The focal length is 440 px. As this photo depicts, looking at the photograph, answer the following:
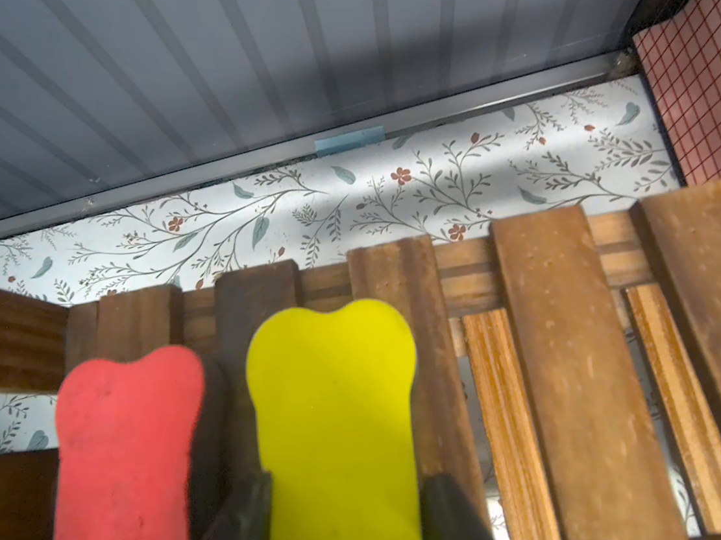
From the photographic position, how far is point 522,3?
1.215 feet

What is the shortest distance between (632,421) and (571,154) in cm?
35.3

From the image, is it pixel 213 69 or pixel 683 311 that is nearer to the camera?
pixel 683 311

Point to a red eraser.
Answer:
[124,468]

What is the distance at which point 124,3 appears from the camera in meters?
0.299

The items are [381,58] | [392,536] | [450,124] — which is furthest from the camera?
[450,124]

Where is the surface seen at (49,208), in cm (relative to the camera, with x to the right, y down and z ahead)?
(-36.5, -6.8, 49.3)

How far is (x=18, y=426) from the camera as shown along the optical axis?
0.411 meters

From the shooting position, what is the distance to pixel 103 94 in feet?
1.217

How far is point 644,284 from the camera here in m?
0.121

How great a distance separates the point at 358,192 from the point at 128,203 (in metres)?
0.257

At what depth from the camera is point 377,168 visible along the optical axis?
431 millimetres

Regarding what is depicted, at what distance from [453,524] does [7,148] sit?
51.3 centimetres

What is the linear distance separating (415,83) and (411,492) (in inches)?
16.14

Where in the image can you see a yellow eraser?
(336, 401)

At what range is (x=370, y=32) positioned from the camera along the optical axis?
1.203 ft

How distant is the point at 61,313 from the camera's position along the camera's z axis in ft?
0.432

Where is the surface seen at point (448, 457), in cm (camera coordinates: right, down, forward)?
(2.1, 4.3, 11.0)

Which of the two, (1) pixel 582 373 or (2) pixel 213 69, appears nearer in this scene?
(1) pixel 582 373
